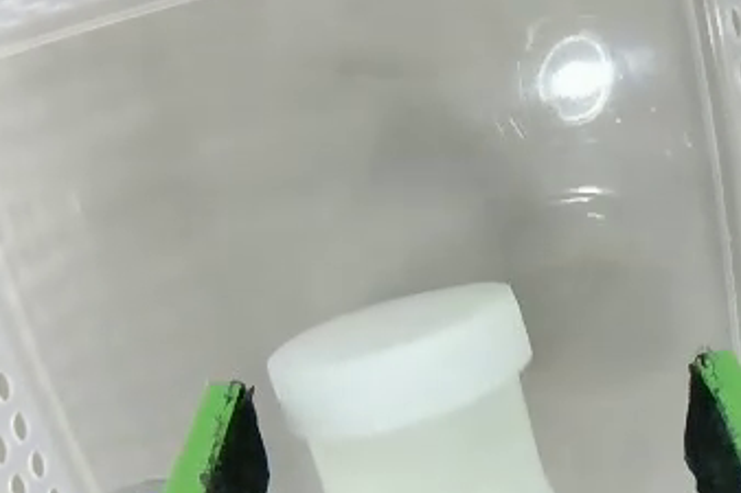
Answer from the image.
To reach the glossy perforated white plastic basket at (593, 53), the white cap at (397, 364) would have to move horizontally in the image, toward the right.
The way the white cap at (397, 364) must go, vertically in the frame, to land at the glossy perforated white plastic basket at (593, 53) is up.
